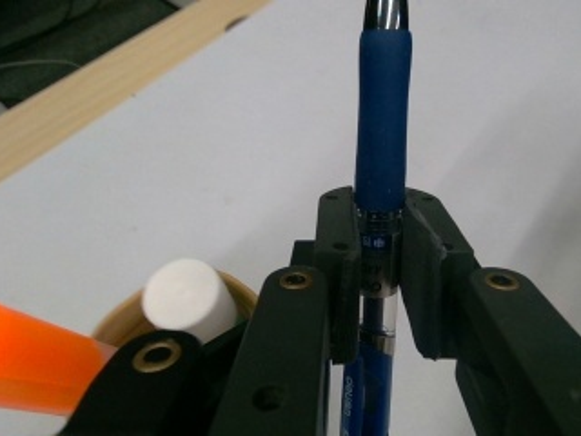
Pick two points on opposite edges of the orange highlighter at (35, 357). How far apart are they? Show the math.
Real size ≈ 2.4 cm
Opposite edges: (29, 409), (40, 320)
Size in pixels = sqrt((40 - 29)^2 + (409 - 320)^2) = 90 px
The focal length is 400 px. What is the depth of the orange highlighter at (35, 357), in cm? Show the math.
Depth = focal length * real size / size in pixels = 400 * 2.4 / 90 = 10.7 cm
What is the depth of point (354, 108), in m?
0.324
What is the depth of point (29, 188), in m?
0.282
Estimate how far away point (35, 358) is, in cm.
10.9
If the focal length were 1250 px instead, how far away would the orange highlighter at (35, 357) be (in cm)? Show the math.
Depth = focal length * real size / size in pixels = 1250 * 2.4 / 90 = 33.3 cm
